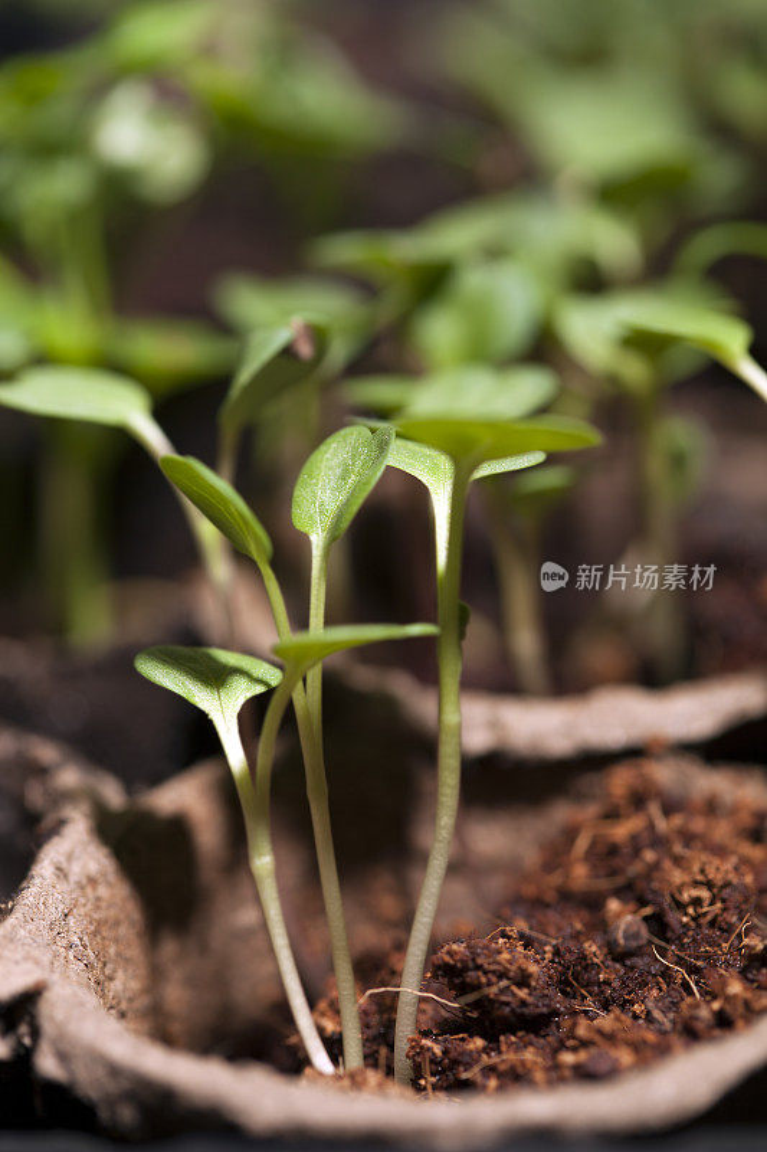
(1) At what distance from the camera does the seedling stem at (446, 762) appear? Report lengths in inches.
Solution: 4.5 inches
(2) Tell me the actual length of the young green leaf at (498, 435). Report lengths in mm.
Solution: 14 millimeters
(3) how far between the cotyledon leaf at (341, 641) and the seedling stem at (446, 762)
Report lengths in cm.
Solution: 1.8 centimeters
